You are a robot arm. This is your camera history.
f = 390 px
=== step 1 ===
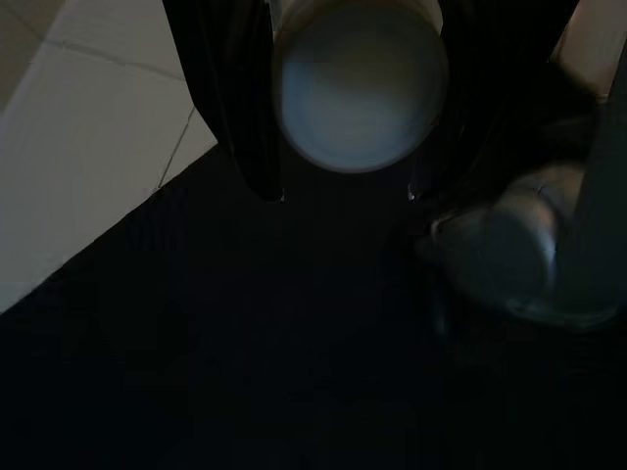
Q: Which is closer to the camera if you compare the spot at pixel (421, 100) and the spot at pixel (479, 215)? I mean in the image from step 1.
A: The spot at pixel (421, 100).
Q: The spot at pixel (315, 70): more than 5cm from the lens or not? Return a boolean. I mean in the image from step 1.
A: True
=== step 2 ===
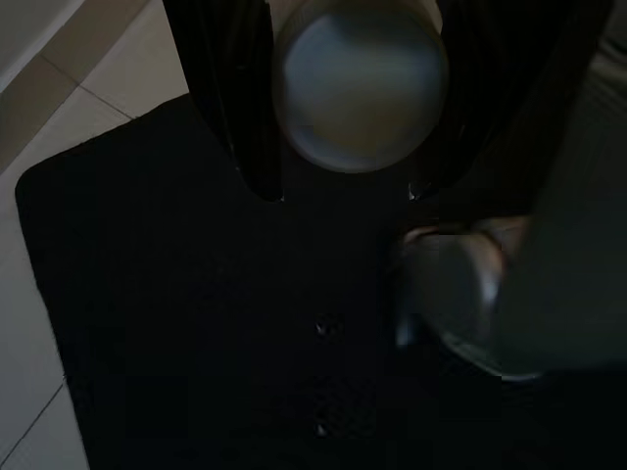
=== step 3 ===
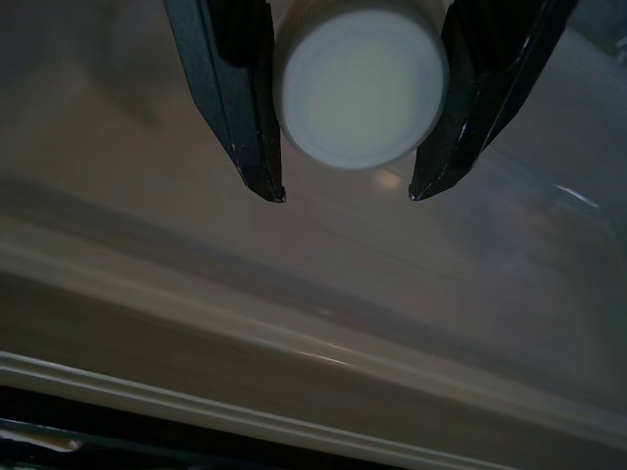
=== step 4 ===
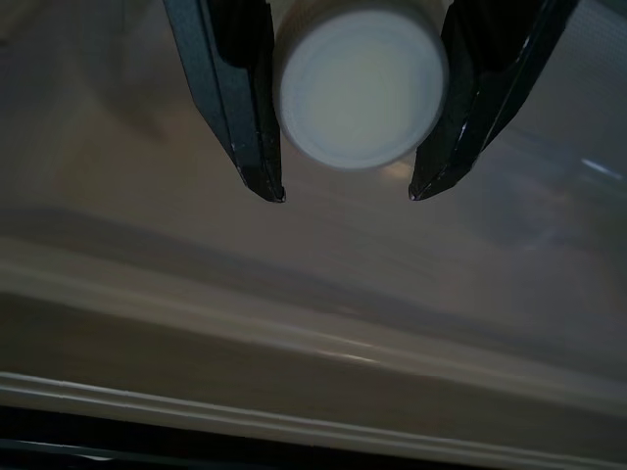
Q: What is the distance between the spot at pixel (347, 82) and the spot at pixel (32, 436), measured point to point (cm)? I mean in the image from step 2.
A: 73.5cm.
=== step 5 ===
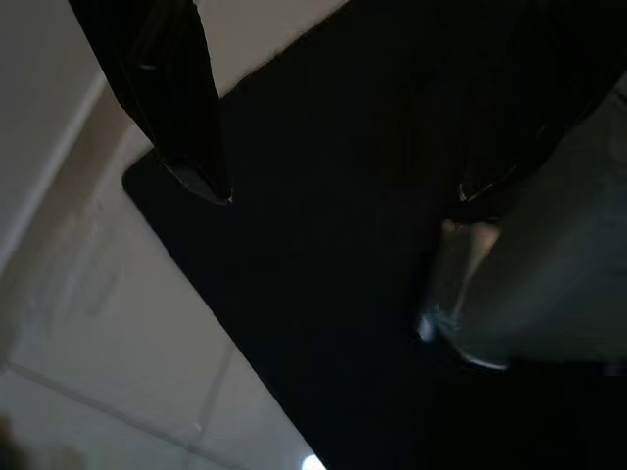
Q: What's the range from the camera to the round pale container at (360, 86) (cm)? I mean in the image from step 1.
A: 8.3cm.
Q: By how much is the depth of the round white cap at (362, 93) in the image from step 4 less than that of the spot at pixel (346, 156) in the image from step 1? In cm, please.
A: 2.0cm.
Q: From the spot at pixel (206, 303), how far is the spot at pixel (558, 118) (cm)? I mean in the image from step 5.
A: 60.2cm.
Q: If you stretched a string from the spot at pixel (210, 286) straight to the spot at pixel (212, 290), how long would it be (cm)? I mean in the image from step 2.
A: 0.7cm.
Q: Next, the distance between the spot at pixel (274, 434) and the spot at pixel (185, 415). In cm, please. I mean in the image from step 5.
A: 14.2cm.
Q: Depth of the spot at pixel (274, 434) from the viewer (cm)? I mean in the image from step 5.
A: 56.5cm.
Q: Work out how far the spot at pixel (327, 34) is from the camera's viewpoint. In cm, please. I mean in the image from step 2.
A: 7.2cm.
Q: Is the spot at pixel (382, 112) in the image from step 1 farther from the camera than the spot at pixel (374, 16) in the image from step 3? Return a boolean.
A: True
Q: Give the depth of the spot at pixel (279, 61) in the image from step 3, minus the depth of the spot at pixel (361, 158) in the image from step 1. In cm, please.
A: -2.2cm.
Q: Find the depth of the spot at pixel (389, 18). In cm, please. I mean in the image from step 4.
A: 6.7cm.
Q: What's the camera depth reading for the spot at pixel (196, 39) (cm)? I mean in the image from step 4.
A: 6.2cm.
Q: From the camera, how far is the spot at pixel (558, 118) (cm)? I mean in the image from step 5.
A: 7.3cm.
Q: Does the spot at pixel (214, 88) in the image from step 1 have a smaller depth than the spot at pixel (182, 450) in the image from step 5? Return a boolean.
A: True
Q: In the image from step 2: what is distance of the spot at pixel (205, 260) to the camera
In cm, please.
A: 58.3cm.
